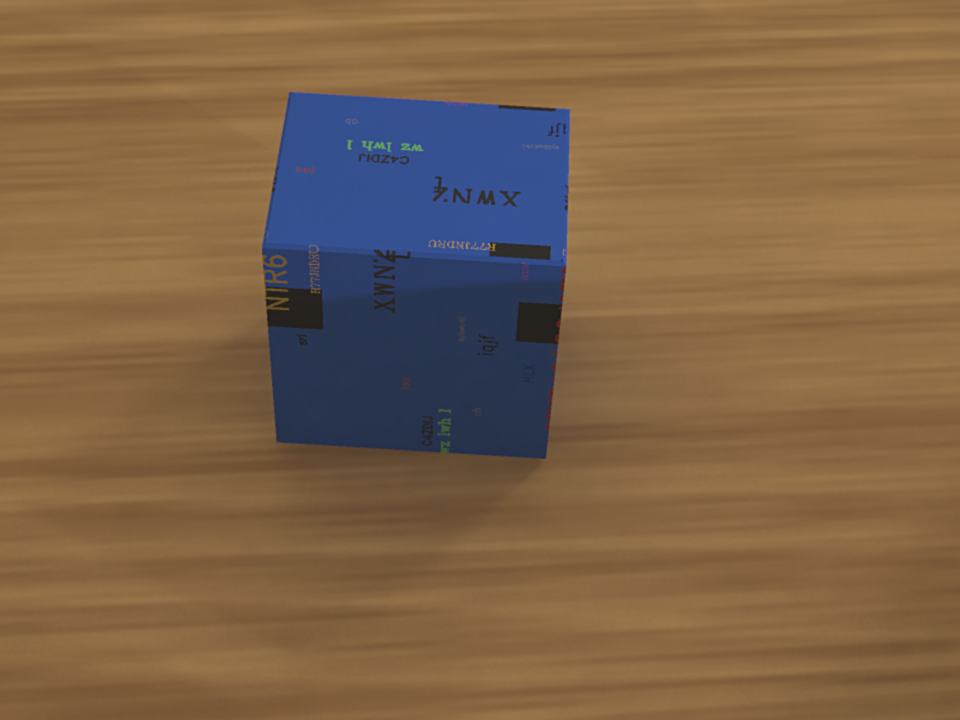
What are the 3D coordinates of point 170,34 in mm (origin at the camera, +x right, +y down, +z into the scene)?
(-88, -93, 523)

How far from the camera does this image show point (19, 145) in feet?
1.612

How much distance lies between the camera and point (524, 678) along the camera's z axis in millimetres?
390

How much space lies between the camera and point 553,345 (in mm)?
397

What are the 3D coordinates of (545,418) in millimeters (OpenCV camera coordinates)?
(15, 13, 417)

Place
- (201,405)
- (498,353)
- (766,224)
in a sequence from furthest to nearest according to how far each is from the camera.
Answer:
(766,224) > (201,405) > (498,353)

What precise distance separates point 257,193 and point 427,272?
11.4cm

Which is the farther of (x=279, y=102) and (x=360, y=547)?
(x=279, y=102)

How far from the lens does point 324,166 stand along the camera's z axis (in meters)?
0.394

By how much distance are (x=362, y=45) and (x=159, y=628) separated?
0.652 ft

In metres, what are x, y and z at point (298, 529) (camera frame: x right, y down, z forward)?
(-0.041, 0.038, 0.413)

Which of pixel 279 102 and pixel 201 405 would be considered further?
pixel 279 102

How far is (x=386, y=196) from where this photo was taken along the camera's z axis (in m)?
0.389

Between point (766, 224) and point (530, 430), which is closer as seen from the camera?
point (530, 430)

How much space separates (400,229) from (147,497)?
90mm

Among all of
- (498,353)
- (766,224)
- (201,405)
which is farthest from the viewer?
(766,224)

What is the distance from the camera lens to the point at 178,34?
524mm

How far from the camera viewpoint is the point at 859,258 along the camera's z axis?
476mm

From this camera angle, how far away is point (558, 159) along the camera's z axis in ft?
1.306

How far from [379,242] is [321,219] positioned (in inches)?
0.54

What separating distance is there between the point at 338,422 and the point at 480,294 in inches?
2.19

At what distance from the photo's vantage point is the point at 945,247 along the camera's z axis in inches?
18.87

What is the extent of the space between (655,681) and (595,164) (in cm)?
16.0
